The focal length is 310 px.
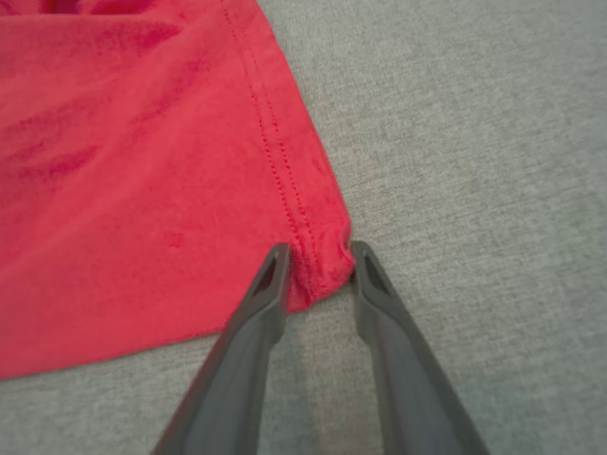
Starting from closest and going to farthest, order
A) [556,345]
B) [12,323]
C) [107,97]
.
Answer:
[556,345], [12,323], [107,97]

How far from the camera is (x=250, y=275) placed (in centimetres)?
9.6

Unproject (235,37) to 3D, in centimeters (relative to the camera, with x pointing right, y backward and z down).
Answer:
(-3.0, -13.6, -8.4)

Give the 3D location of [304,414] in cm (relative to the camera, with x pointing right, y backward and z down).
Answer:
(0.0, -8.4, 5.1)

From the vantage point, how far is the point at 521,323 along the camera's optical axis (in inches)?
3.15

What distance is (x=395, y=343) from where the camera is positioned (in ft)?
0.207

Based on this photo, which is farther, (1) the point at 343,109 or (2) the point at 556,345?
(1) the point at 343,109

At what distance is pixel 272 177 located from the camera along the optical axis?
0.352 feet

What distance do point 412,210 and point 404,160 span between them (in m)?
0.019

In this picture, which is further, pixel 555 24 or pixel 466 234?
pixel 555 24

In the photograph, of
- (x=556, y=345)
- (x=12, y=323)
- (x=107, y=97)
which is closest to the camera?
(x=556, y=345)

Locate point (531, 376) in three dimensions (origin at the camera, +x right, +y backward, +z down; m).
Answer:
(0.057, -0.075, 0.037)

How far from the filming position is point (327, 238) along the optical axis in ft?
0.312

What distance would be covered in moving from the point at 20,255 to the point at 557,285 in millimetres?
174

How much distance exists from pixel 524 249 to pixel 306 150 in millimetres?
74

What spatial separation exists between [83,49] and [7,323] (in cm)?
12.2

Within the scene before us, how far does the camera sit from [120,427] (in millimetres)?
91

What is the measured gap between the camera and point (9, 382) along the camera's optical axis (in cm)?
10.2

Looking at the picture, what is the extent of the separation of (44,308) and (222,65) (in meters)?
0.112

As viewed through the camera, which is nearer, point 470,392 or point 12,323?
point 470,392

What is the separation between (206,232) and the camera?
0.103 meters

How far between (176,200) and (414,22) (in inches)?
4.92

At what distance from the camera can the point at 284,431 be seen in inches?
3.27
